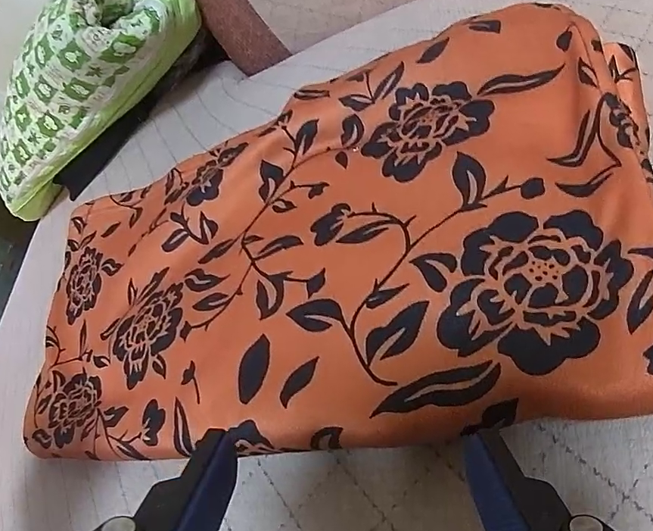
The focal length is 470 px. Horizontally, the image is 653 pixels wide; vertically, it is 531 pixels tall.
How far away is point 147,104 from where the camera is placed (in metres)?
0.635

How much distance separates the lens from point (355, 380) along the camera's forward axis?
172 millimetres

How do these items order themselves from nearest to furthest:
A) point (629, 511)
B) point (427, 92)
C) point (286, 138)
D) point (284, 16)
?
1. point (629, 511)
2. point (427, 92)
3. point (286, 138)
4. point (284, 16)

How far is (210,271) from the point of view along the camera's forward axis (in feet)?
0.924

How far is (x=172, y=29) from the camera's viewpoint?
49.1 cm

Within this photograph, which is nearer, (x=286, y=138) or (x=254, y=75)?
(x=286, y=138)

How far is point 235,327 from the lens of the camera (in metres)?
0.232

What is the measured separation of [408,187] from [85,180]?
2.033ft

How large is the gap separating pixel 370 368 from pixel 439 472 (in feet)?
0.161

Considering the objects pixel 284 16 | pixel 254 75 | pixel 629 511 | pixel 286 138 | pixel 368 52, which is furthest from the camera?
pixel 254 75

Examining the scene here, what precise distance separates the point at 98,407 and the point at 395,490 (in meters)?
0.222

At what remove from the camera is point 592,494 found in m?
0.125

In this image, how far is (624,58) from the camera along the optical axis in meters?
0.194

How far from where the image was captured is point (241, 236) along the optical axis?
28.7 centimetres

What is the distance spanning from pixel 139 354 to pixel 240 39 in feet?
1.448

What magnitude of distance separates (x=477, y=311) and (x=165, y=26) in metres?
0.498

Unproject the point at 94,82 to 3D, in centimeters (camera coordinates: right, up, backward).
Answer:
(-28.9, 23.3, -49.6)

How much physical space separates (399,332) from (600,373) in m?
0.077

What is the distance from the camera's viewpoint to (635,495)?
0.115 metres

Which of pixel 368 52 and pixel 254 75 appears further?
pixel 254 75

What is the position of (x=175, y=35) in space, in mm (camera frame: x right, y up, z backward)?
(-189, 289, -509)

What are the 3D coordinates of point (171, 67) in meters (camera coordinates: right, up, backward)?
(-0.226, 0.292, -0.609)

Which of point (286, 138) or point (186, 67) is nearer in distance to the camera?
point (286, 138)
